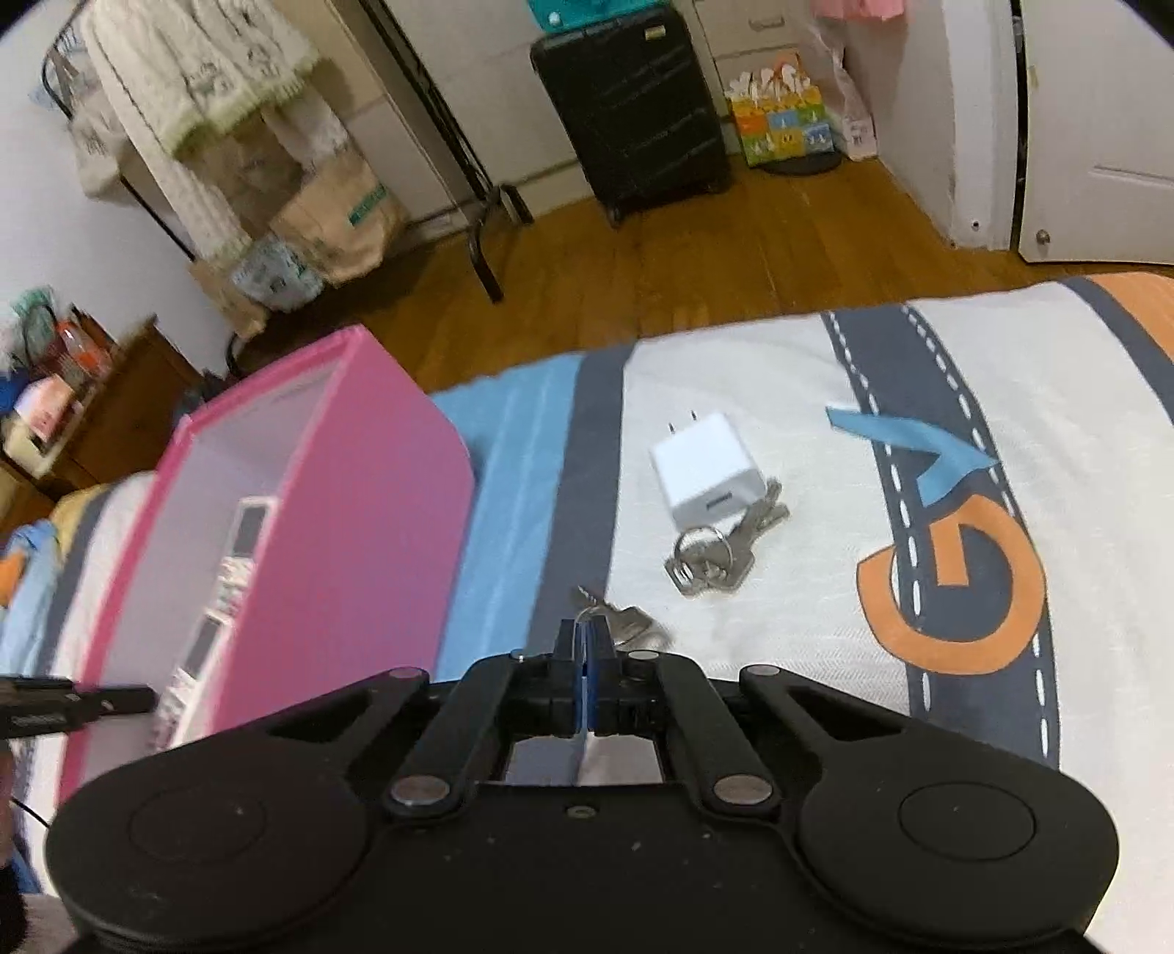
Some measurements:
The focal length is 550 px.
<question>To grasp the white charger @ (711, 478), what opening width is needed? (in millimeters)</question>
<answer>~39 millimeters.</answer>
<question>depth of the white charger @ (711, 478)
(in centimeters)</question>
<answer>~22.0 centimeters.</answer>
